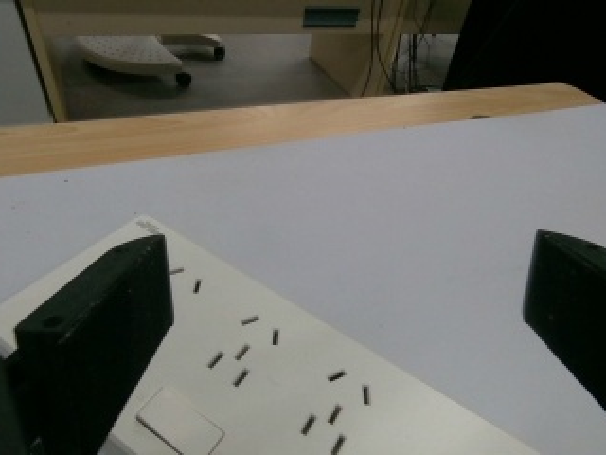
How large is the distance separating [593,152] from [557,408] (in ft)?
1.033

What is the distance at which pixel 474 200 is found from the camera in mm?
318

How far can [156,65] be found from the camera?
1.611 metres

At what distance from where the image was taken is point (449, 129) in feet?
1.304

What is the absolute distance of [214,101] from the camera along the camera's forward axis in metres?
1.657

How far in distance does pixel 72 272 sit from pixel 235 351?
0.084 meters

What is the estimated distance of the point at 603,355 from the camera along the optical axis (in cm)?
7.6

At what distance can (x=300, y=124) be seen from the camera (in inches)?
15.84

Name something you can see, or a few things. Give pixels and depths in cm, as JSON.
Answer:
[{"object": "slot pairs", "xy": [241, 351], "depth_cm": 16.9}, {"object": "flat rocker switch", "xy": [180, 425], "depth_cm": 14.4}]

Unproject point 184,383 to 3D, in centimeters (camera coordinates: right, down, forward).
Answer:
(-4.5, 5.9, 15.6)

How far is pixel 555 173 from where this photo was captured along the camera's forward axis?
0.368 metres

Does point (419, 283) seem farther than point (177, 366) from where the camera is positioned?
Yes

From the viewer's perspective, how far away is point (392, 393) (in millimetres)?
166

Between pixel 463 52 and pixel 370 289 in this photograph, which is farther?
pixel 463 52

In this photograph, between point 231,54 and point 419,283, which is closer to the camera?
point 419,283

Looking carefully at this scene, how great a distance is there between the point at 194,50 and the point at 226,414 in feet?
6.918

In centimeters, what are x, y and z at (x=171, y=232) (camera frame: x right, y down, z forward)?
(-6.7, 0.2, 21.1)

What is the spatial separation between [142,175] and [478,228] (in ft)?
0.778
